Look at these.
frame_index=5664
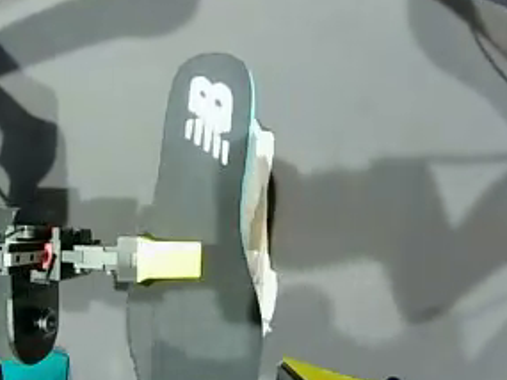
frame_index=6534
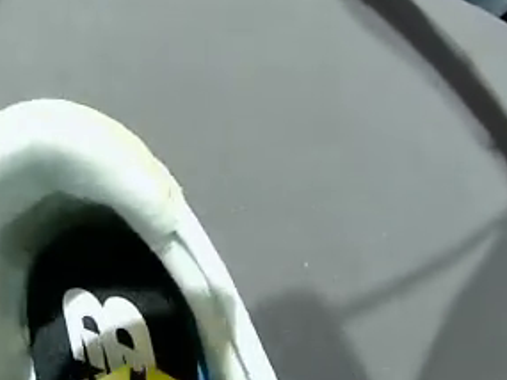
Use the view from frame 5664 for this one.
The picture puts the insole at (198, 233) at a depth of 23.1 cm.
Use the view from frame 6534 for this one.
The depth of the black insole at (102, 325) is 9.9 cm.
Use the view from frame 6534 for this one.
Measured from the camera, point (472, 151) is 29.9 cm away.
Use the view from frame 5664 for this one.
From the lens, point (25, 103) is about 48.9 cm away.
